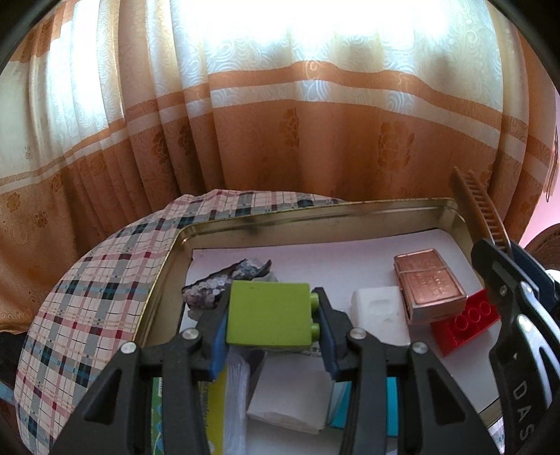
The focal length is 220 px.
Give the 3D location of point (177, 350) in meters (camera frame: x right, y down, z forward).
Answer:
(-0.036, 0.041, 0.066)

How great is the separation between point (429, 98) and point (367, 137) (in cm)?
14.3

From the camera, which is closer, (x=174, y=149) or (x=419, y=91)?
(x=419, y=91)

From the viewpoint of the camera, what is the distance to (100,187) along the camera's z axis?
23.65 inches

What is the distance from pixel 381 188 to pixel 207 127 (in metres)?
0.343

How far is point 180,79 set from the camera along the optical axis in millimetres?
308

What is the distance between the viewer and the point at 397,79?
199 mm

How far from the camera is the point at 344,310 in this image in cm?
15.2

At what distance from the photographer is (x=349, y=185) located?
37.5cm

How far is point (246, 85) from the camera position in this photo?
0.300 metres

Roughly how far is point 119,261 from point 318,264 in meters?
0.244

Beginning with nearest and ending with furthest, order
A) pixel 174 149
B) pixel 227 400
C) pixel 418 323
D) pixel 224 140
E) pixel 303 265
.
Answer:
pixel 227 400
pixel 418 323
pixel 303 265
pixel 224 140
pixel 174 149

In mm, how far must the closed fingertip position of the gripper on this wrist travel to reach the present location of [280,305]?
35

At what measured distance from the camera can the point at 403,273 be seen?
14.0 centimetres

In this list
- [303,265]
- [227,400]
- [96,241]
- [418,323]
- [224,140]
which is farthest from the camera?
[96,241]

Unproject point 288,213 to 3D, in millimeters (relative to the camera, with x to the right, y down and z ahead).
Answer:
(13, -23, 191)

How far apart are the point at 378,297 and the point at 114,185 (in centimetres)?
78.7

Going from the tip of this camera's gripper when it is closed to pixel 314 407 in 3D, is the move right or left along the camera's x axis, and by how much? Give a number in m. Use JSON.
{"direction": "right", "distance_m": 0.021}

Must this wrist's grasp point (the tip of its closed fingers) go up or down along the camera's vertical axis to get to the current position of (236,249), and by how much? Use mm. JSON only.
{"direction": "up", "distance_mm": 25}

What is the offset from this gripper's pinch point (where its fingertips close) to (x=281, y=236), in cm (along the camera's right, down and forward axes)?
(0.7, -3.8, 7.3)

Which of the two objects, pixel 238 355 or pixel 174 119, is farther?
pixel 174 119

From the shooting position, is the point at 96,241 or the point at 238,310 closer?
the point at 238,310

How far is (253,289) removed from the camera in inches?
3.98

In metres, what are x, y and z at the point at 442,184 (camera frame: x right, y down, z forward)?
(0.330, -0.108, 0.312)

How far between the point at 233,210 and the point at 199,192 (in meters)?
0.274

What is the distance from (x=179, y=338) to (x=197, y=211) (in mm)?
243

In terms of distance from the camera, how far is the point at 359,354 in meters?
0.067
